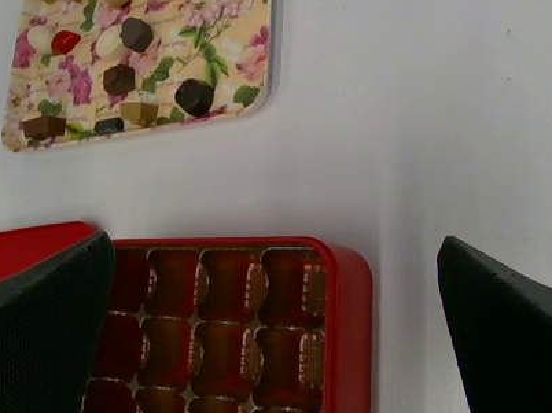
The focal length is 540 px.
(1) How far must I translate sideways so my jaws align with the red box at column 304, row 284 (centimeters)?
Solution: right: 1.5 cm
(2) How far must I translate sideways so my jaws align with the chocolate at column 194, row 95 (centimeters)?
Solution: left: 6.5 cm
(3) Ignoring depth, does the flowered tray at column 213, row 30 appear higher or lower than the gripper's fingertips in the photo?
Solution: higher
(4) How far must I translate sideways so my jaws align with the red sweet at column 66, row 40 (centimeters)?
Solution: left: 20.2 cm
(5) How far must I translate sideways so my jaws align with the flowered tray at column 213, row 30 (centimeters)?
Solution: left: 5.4 cm
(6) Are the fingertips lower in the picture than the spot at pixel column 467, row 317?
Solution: no
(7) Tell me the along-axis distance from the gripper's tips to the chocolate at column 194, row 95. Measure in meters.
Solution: about 0.227 m
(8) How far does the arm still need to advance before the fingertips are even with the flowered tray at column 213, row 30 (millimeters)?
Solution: about 282 mm
